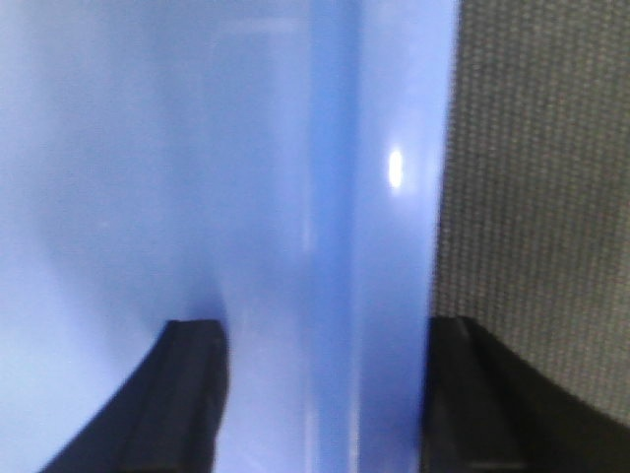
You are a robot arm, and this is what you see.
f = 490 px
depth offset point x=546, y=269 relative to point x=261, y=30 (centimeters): 2.8
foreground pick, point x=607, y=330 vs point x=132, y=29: point x=132, y=29
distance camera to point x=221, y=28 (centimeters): 9.7
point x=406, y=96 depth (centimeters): 8.0
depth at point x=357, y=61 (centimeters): 8.4
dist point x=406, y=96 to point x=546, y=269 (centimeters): 6.9
